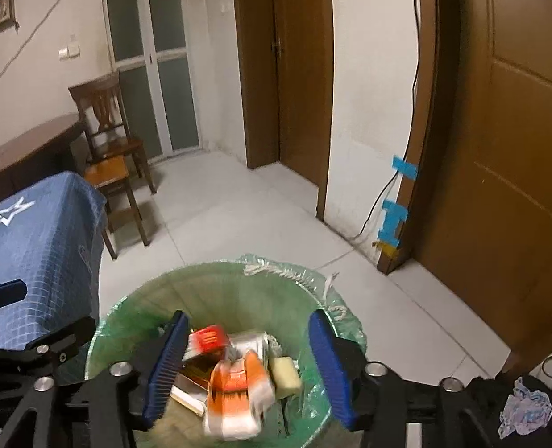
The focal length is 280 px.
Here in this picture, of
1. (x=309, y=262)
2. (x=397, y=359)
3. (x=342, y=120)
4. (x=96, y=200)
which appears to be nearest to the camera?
(x=96, y=200)

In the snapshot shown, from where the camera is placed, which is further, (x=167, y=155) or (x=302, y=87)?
(x=167, y=155)

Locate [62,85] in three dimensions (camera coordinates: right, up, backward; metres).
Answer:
(-1.630, 1.155, -1.462)

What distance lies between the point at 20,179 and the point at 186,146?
176.9 centimetres

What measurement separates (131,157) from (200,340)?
218.1 centimetres

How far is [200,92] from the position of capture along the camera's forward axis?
2.217 meters

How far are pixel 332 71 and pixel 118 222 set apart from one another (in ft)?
5.128

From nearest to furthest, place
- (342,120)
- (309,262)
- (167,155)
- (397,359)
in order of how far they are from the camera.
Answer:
(397,359), (342,120), (309,262), (167,155)

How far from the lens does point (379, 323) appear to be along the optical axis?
105.5cm

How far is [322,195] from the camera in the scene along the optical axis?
1501 millimetres

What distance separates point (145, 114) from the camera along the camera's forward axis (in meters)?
2.104

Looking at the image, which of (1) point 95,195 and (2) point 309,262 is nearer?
(1) point 95,195

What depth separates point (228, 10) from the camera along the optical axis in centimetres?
152.9

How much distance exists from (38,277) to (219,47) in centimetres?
218.4

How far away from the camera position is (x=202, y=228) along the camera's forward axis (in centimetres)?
156.5

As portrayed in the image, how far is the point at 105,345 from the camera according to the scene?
0.802 ft

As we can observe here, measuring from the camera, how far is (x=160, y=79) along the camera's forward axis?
2.006m

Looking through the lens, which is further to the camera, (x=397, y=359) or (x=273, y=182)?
(x=273, y=182)

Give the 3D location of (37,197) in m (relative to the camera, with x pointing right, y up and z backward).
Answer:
(-0.527, 0.072, -0.440)

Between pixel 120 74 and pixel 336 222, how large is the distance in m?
2.057

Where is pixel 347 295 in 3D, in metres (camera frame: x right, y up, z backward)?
(0.327, -0.316, -1.183)

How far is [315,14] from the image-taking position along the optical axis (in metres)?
1.255

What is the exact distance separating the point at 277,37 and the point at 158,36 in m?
1.037
